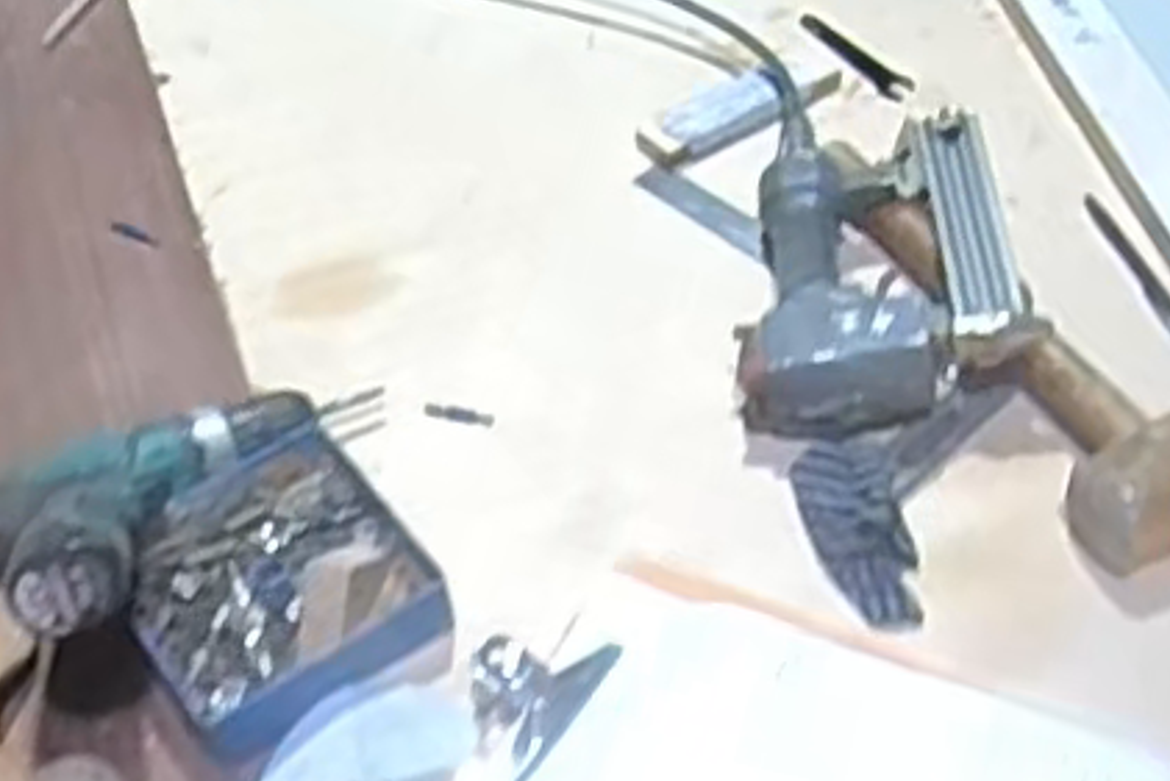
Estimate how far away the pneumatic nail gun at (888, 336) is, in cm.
93.0
